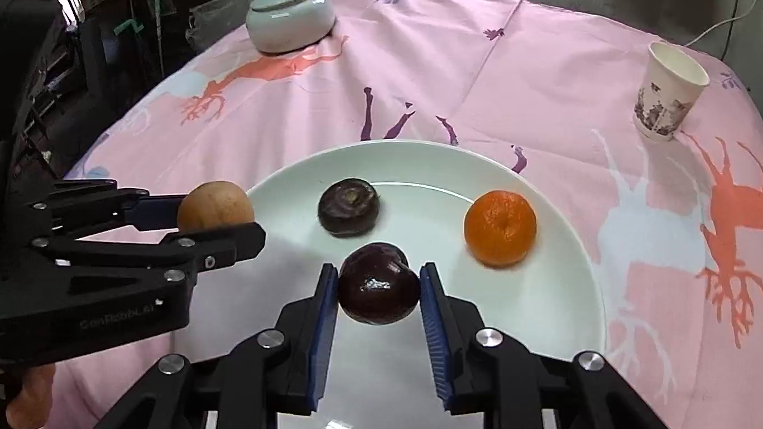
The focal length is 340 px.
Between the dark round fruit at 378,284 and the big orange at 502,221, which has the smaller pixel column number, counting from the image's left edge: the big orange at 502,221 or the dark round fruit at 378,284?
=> the dark round fruit
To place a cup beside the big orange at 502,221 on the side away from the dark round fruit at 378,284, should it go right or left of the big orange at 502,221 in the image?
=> right
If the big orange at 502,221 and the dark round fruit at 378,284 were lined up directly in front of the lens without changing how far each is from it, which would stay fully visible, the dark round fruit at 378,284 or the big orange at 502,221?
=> the dark round fruit
